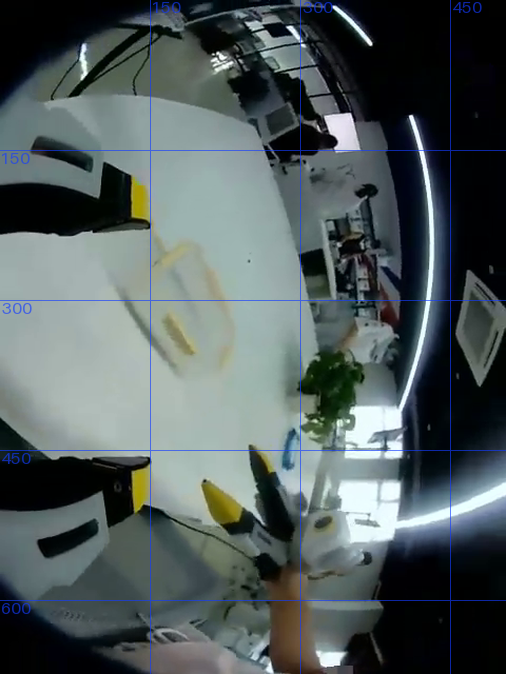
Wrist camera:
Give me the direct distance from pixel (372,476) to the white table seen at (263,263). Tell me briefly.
That's roughly 5128 millimeters.
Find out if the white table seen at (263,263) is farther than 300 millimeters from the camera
Yes.
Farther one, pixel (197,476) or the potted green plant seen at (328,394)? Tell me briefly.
I think the potted green plant seen at (328,394).
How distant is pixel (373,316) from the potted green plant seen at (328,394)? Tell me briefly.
Just about 4385 millimeters.
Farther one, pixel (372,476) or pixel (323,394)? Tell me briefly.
pixel (372,476)
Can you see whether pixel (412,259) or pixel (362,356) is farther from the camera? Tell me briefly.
Probably pixel (412,259).
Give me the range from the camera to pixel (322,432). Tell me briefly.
835 millimeters, roughly.
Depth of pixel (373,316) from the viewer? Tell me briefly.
Its depth is about 4376 millimeters.
